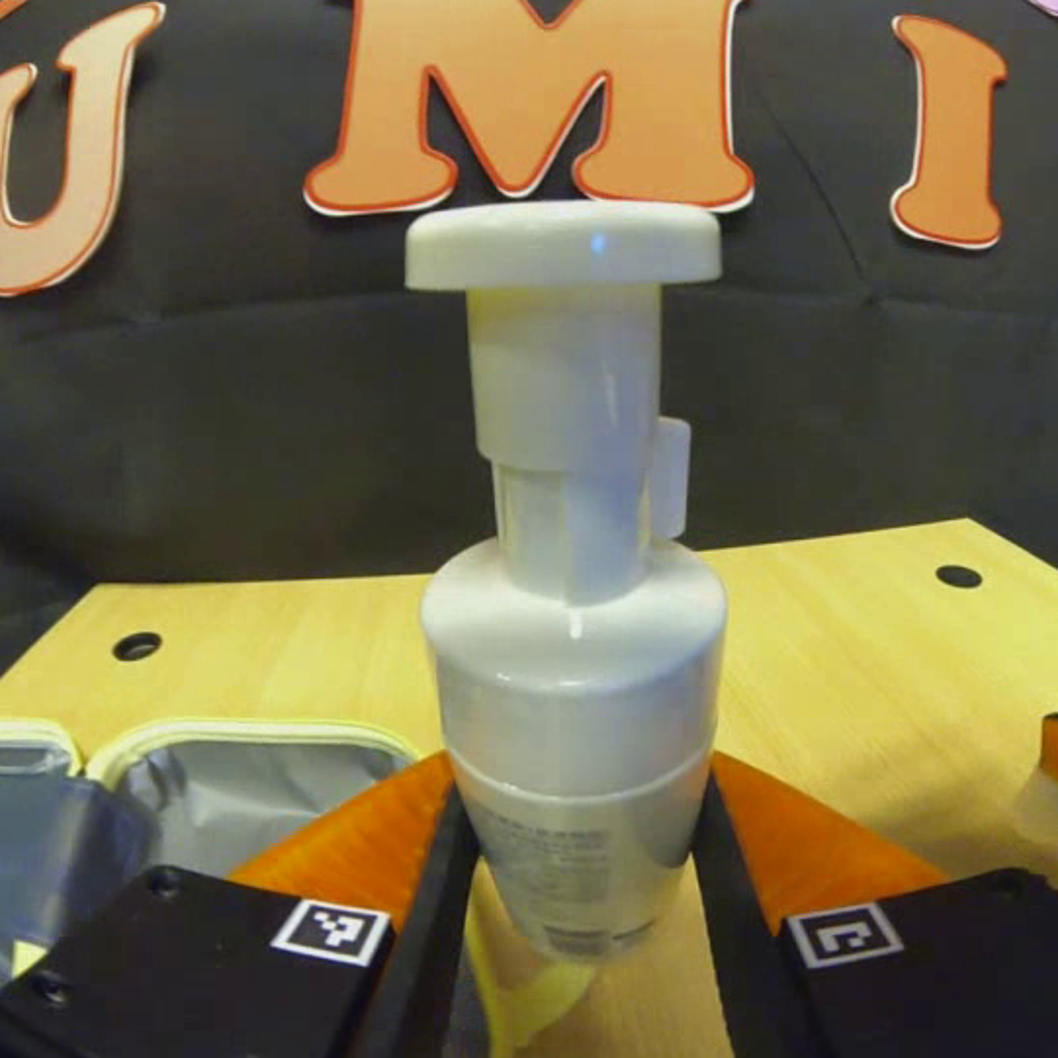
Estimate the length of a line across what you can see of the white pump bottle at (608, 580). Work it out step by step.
Actual size ≈ 4.5 cm
Opposite edges: (429, 586), (716, 578)
Apparent size = √((716 - 429)² + (586 - 578)²) = 287 px
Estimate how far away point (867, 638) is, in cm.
52.0
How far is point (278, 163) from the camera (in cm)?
41.5
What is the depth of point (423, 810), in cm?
10.9
